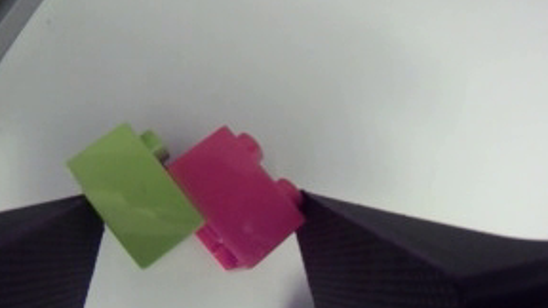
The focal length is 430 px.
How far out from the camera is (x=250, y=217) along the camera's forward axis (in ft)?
0.38

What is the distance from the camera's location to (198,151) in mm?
118

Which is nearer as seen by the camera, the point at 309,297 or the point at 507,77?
the point at 309,297

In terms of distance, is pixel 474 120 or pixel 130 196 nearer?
pixel 130 196

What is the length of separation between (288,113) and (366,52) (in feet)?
0.14

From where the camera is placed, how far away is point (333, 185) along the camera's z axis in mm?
146

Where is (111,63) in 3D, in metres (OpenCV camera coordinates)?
(-0.054, -0.029, 0.134)

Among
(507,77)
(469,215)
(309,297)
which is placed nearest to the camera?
(309,297)

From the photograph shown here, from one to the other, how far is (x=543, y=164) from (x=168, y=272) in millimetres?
170

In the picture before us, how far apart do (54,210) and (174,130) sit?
0.05 metres

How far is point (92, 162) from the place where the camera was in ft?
0.35

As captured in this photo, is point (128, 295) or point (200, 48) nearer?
point (128, 295)

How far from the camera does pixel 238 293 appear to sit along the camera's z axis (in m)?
0.13

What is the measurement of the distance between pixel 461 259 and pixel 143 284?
0.09 metres

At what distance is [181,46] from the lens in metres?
0.14

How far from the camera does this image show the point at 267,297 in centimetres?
13.0

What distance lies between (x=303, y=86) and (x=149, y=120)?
0.06 meters

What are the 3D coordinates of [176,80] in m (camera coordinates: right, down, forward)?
(-0.032, -0.024, 0.139)

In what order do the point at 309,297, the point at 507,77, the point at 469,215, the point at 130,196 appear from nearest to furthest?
the point at 130,196 < the point at 309,297 < the point at 469,215 < the point at 507,77

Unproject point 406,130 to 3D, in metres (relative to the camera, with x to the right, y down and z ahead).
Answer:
(0.050, -0.008, 0.159)

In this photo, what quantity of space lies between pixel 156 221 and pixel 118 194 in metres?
0.01

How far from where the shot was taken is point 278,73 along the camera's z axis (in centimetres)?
15.0

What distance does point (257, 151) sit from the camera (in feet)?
0.41
